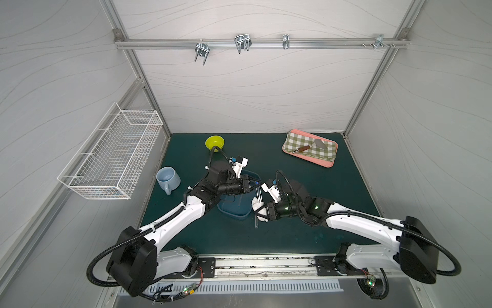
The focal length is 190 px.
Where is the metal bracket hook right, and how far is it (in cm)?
(379, 41), 78.0 cm
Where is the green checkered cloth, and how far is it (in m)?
(303, 143), 1.185 m
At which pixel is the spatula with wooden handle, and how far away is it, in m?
(318, 142), 1.176 m
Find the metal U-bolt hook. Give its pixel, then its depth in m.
(203, 49), 0.818 m
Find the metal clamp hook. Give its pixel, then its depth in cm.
(242, 42), 78.4 cm
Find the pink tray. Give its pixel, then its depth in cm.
(322, 152), 114.2 cm
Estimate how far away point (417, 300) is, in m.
0.696
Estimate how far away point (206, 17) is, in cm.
76.2
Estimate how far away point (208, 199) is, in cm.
58.3
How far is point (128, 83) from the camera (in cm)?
87.4
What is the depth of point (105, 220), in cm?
72.1
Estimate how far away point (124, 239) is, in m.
0.420
